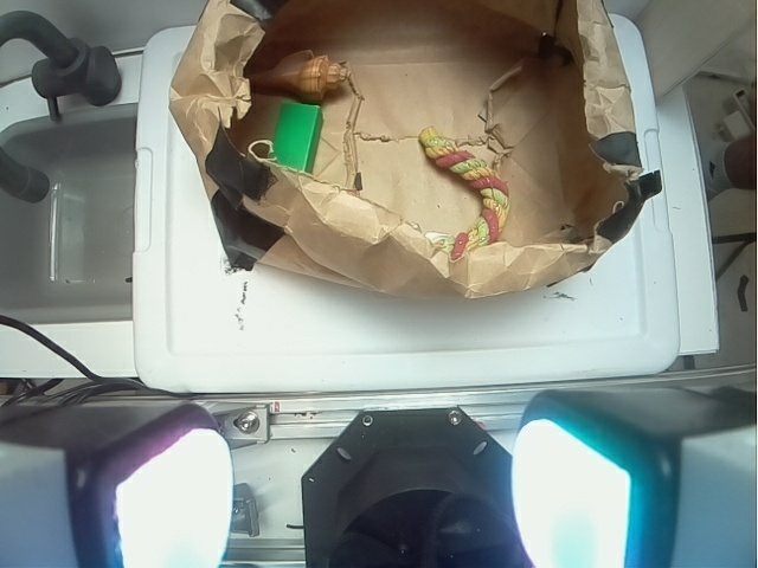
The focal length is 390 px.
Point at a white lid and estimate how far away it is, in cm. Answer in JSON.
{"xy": [415, 333], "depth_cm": 28.6}
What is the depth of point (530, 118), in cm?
29.7
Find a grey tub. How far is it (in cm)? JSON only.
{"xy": [71, 213], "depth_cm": 30.4}
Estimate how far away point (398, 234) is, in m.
0.186
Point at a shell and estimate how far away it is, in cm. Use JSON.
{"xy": [310, 77], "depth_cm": 27.4}
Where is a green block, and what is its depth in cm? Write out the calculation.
Location: (297, 133)
Edges: (274, 131), (319, 140)
Size in the image = √((319 − 274)² + (140 − 131)²) = 46 px
Real size ≈ 3.3 cm
Distance from the camera = focal length × real size / size in the image = 390 × 3.3 / 46 = 28.0 cm
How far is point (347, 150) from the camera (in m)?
0.298
